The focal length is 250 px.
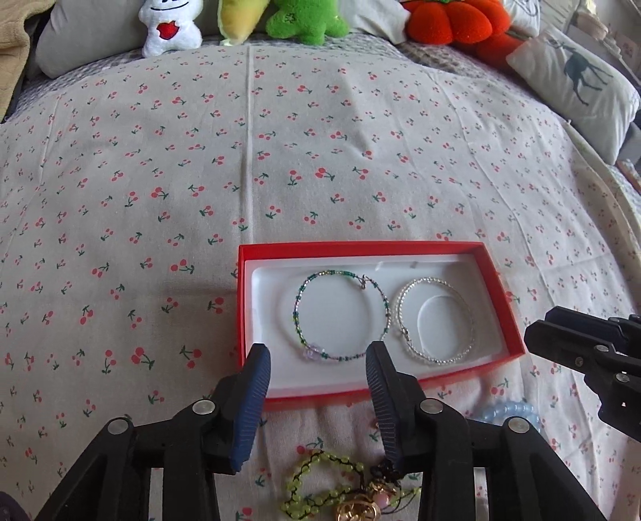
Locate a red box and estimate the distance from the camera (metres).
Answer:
[501,303], 0.183 metres

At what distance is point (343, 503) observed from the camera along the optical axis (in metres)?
0.146

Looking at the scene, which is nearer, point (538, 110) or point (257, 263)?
point (257, 263)

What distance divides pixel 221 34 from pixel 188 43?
2.73 inches

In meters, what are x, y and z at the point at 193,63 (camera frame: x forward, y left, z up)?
(0.307, 0.176, 0.285)

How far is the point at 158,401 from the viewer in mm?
162

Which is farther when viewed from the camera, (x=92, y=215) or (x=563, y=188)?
(x=563, y=188)

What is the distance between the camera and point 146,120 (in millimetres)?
281

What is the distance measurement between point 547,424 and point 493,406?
7.3cm

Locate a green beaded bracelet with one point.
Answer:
(305, 296)

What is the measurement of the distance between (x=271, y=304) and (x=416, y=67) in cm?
46.7

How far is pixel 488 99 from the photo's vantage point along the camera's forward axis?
15.79 inches

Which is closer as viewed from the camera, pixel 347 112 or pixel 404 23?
pixel 347 112

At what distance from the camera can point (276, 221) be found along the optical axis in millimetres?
248

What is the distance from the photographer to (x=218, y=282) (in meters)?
0.213

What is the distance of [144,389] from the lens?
0.163m

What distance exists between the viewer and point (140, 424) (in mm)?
151

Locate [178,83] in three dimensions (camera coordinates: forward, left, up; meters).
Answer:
(0.298, 0.187, 0.245)

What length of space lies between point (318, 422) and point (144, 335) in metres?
0.136

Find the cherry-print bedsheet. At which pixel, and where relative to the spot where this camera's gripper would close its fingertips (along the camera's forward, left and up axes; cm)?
[279,159], offset (14.7, 4.0, 14.4)

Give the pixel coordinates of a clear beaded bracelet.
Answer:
(468, 316)
